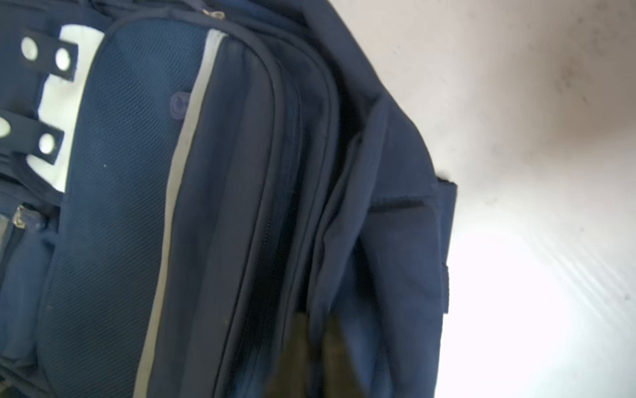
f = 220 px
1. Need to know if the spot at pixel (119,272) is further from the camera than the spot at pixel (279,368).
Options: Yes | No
Yes
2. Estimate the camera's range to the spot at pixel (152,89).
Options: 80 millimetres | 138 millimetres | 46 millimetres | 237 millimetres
138 millimetres
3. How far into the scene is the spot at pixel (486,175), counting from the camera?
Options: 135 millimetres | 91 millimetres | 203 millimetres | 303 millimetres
135 millimetres
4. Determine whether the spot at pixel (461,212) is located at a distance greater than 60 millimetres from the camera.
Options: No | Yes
Yes
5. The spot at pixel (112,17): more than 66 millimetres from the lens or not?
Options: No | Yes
Yes
